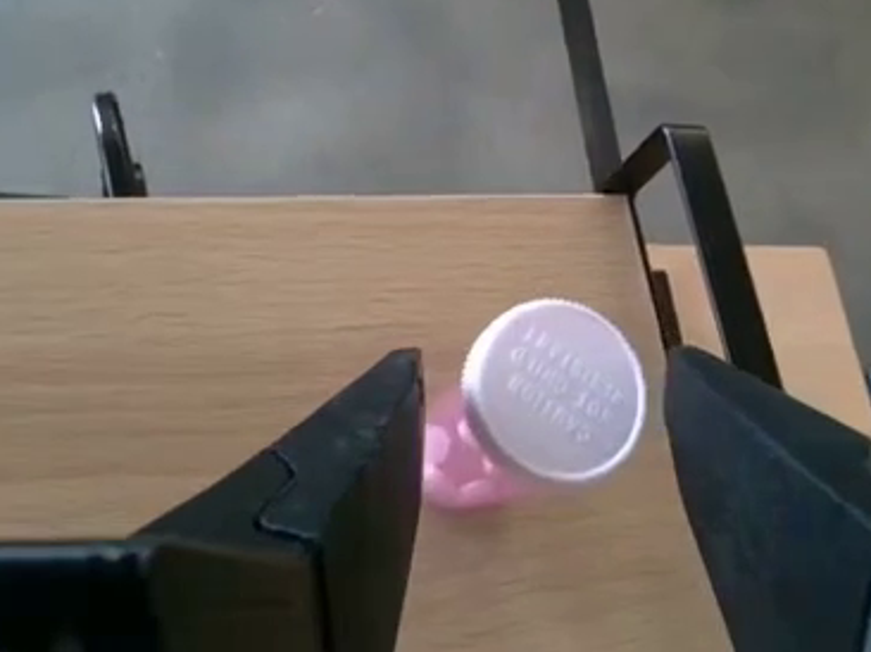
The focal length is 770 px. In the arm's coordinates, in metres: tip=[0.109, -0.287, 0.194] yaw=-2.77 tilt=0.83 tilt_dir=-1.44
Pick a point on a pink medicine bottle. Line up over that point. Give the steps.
Pink medicine bottle: at (546, 400)
Where the gripper would land: (560, 378)
Offset right in the picture ~ -0.002 m
Offset up in the picture ~ -0.003 m
Picture right, in the arm's axes = (cos(yaw), sin(yaw)) = (cos(-2.77), sin(-2.77)) = (-0.932, -0.363)
Picture up, in the arm's axes = (-sin(yaw), cos(yaw)) = (0.363, -0.932)
Move = offset right * picture right + offset up * picture up = -0.002 * (-0.932, -0.363) + (-0.003) * (0.363, -0.932) = (0.001, 0.004) m
Target = tip + move = (0.109, -0.287) + (0.001, 0.004) = (0.110, -0.283) m
Distance to move = sqrt(0.001**2 + 0.004**2) = 0.004 m
Already lined up (within 0.02 m)? 0.004 < 0.02, so yes
